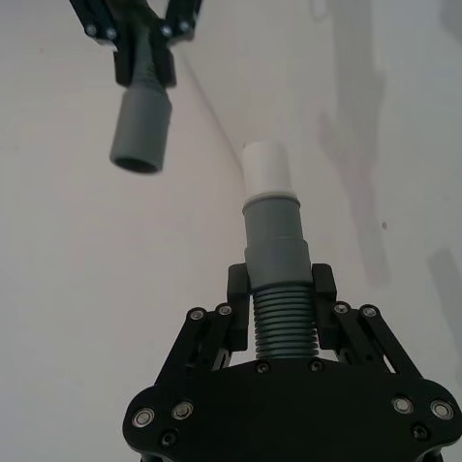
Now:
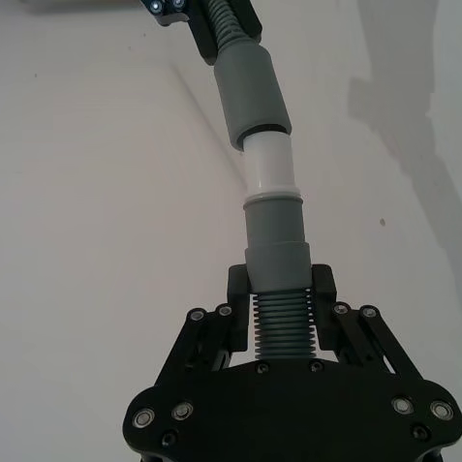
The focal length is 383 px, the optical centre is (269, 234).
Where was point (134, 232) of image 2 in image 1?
[134, 216]
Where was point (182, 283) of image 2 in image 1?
[179, 271]
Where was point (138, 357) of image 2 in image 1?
[129, 342]
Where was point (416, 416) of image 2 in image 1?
on the gripper
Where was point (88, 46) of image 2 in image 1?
hidden
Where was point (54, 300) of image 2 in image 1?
[48, 278]
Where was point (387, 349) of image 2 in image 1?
on the gripper
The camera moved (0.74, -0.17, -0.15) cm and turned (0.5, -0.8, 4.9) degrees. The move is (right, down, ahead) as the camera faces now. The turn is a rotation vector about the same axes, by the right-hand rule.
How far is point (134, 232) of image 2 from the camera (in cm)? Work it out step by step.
Match in image 1: (134, 216)
Lens distortion: small
Without the rotation = (134, 216) rotated by (-0.5, 0.8, -4.9) degrees = (139, 231)
Shift in x = 139 - 134 = 5 px, too small to triangulate
Depth by eye ≈ 48.5 cm
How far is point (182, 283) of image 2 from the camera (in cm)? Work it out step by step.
Match in image 1: (179, 271)
Lens distortion: small
Without the rotation = (179, 271) rotated by (-0.5, 0.8, -4.9) degrees = (188, 282)
Shift in x = 188 - 182 = 6 px, too small to triangulate
Depth by eye ≈ 45.6 cm
